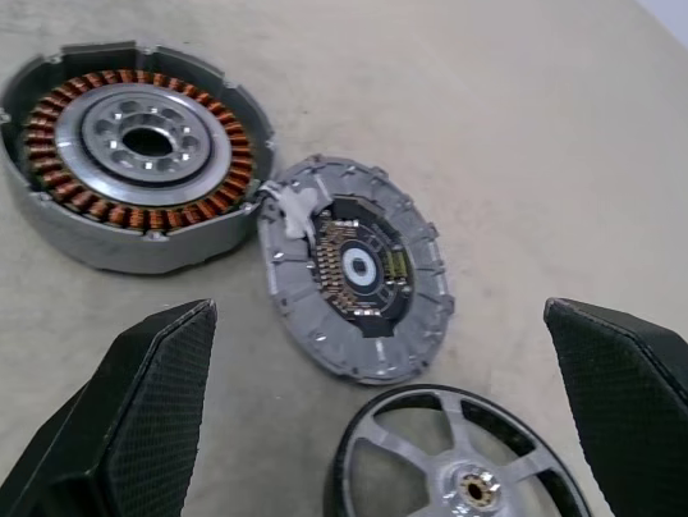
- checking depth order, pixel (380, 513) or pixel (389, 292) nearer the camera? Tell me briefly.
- That would be pixel (380, 513).
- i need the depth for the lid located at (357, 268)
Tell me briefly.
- I'd say 18.9cm.
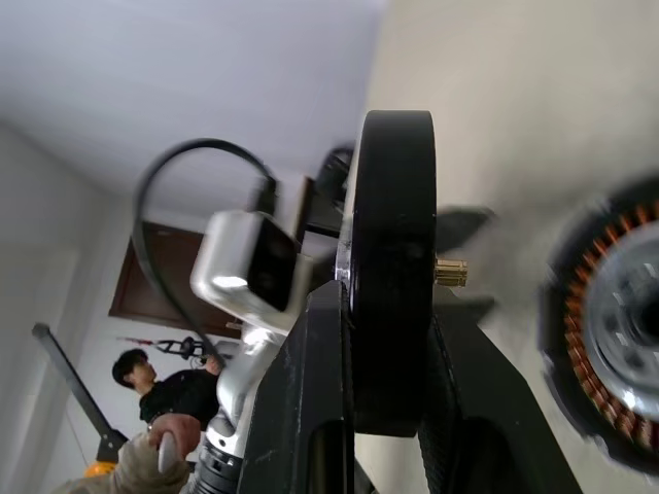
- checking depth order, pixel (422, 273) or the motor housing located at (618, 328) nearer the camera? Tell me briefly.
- That would be pixel (422, 273).
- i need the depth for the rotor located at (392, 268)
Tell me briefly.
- I'd say 7.2cm.
